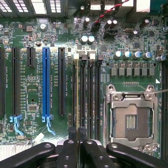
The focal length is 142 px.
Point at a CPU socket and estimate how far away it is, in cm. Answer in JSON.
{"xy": [132, 120], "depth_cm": 19.3}
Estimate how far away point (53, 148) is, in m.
0.097
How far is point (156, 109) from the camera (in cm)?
19.4
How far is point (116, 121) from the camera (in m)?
0.192
